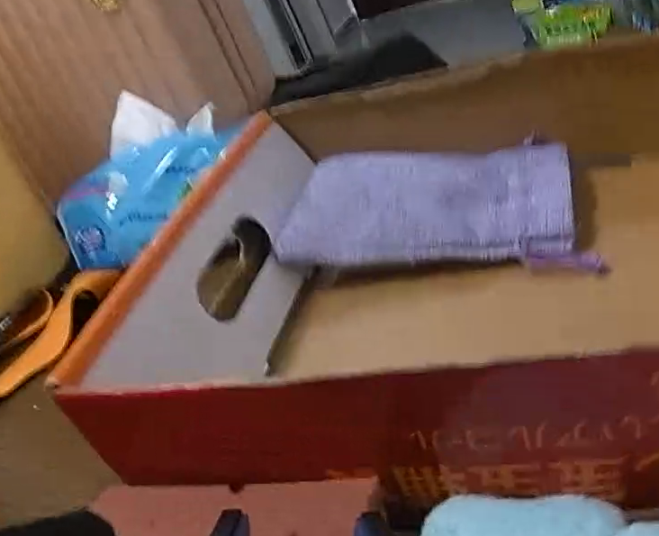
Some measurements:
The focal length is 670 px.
For this image, determine the depth of the surface at 0,135. In millimetres, please. Format: JSON Answer: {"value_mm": 470}
For this image, determine the depth of the surface at 154,432. In millimetres, please. Format: JSON Answer: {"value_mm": 199}
For this image, determine the depth of the surface at 260,123. In millimetres, please. Format: JSON Answer: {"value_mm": 360}
For this image, determine the depth of the surface at 261,480. In millimetres, please. Format: JSON Answer: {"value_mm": 193}
For this image, determine the depth of the surface at 175,91. In millimetres, please. Format: JSON Answer: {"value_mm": 486}
For this image, determine the depth of the surface at 491,90. In millimetres, please. Format: JSON Answer: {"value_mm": 332}
What is the distance between the camera and the surface at 607,489 (millimetres)? Format: JSON Answer: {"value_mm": 162}
